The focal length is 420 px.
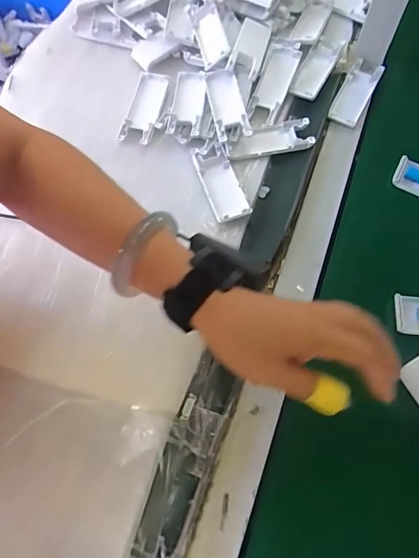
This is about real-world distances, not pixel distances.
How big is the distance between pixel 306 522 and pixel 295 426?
93 millimetres

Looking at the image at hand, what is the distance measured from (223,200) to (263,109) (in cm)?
14.2

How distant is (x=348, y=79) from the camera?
54.2cm

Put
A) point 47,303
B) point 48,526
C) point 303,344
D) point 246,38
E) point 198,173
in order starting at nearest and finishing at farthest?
point 303,344
point 48,526
point 47,303
point 198,173
point 246,38

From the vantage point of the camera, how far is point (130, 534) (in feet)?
1.224

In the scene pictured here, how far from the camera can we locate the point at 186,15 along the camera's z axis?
534mm

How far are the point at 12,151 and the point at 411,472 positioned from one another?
0.496 m

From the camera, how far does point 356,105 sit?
20.43 inches

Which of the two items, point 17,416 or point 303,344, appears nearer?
point 303,344

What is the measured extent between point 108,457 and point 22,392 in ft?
0.339

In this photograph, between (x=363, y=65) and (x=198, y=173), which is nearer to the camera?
(x=198, y=173)

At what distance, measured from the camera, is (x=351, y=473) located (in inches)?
18.48

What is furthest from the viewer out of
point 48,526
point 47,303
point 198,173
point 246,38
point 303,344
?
point 246,38

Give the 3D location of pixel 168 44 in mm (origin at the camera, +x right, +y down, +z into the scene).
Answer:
(-53, -308, 537)

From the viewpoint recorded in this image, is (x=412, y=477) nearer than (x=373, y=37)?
Yes

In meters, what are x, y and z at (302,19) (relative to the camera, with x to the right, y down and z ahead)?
(0.132, -0.369, 0.577)

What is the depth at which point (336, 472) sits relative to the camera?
0.471 metres

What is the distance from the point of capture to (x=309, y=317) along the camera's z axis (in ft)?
0.967

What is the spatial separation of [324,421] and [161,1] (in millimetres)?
565

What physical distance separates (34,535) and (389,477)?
1.159 ft

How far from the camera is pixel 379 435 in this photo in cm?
47.5

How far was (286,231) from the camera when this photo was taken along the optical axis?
1.522ft

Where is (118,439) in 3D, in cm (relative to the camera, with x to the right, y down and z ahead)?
(-8.2, 14.2, 39.0)
